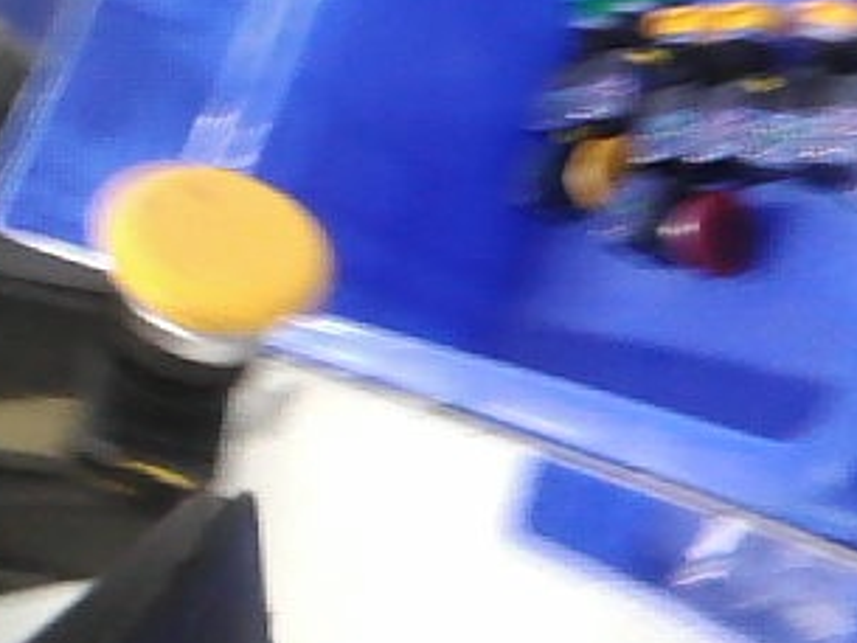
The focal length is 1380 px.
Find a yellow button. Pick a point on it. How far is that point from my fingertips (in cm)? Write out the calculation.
Where the fingertips would meet: at (614, 582), depth ≈ 11.7 cm
Yellow button: at (214, 251), depth ≈ 23.5 cm
Forward = object depth - fingertip depth = 23.5 - 11.7 = 11.8 cm
Right of the fingertips ≈ -6.5 cm
Down from the fingertips ≈ -2.4 cm
Distance = sqrt(forward^2 + right^2 + down^2) = sqrt(11.8^2 + (-6.5)^2 + (-2.4)^2) = 13.7 cm
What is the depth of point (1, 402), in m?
0.27
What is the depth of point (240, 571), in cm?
10.7
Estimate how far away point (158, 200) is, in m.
0.24
